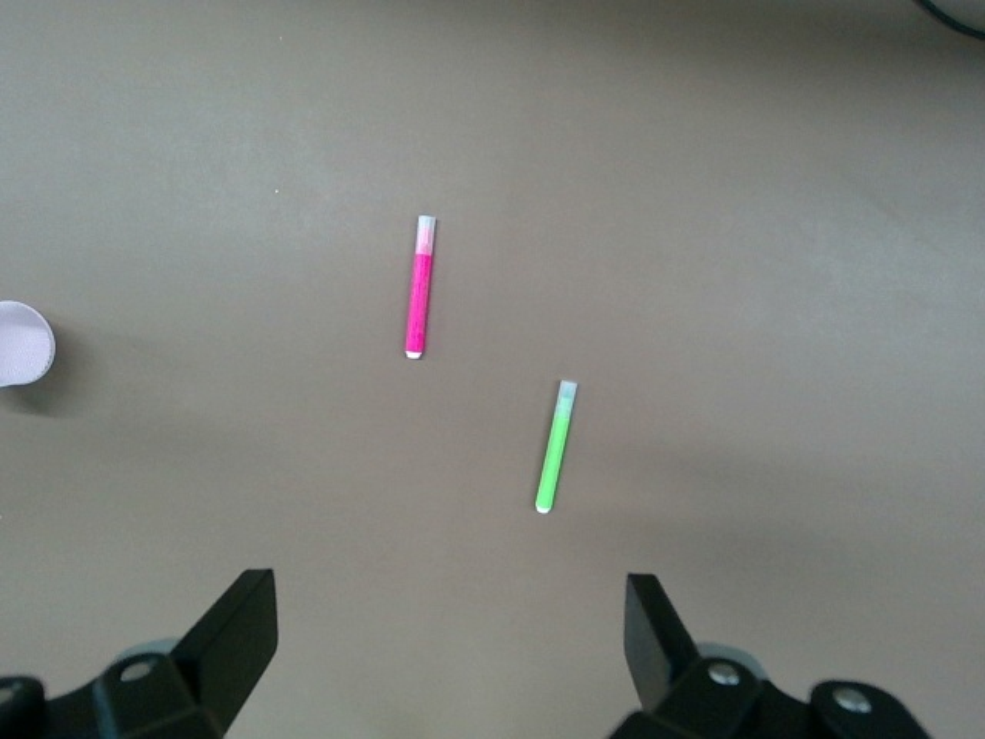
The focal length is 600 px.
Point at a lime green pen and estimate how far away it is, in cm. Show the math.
Position in the image: (565, 393)
Endpoints: (542, 513), (569, 380)
Apparent size = sqrt((569 - 542)^2 + (513 - 380)^2) = 136 px
True size: about 13.5 cm
Depth = focal length * true size / apparent size = 600 * 13.5 / 136 = 59.6 cm
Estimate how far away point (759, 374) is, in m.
0.573
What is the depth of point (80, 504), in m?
0.604
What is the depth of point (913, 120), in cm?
54.0
